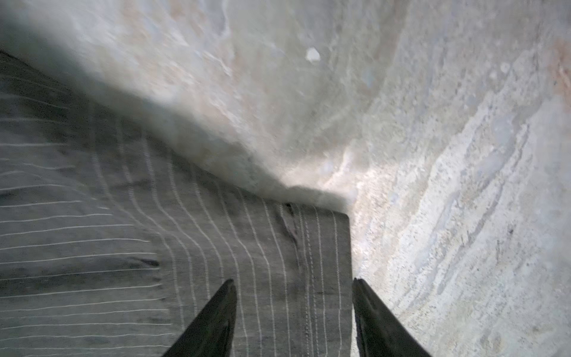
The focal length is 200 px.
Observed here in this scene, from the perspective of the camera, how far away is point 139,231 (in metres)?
0.139

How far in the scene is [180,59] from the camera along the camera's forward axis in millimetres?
126

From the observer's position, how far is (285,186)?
144mm

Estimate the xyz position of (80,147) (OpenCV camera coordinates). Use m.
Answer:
(-0.117, -0.015, 0.110)

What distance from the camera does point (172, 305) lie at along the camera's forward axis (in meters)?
0.154

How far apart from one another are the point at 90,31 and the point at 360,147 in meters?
0.183

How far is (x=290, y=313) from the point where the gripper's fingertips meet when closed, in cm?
8.6

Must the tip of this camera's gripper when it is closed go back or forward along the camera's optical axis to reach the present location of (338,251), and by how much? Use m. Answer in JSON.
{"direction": "forward", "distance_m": 0.053}

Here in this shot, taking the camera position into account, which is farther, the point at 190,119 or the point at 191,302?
the point at 191,302

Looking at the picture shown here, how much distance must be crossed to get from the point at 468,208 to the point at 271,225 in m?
0.145

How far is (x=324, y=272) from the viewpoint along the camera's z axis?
0.151 metres

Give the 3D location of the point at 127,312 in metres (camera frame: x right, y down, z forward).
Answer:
(-0.128, 0.099, 0.155)

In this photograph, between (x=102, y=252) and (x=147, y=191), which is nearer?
(x=147, y=191)

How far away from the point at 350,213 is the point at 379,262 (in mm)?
47

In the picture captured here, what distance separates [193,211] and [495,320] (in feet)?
0.845

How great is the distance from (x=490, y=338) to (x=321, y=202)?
0.192 metres

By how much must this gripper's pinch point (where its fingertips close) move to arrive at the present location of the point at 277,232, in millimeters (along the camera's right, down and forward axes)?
(-9, -13, 47)

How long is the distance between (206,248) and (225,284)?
0.065m

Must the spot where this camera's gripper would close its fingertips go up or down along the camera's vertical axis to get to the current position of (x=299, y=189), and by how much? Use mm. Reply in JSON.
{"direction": "up", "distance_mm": 41}

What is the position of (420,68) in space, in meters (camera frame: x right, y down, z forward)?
(0.080, -0.063, 0.126)

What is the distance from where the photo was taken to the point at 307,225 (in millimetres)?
142

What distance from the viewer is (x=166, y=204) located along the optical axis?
0.409ft

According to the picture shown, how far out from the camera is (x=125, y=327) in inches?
6.22

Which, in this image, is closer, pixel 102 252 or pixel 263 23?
pixel 263 23

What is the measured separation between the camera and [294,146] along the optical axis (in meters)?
0.138
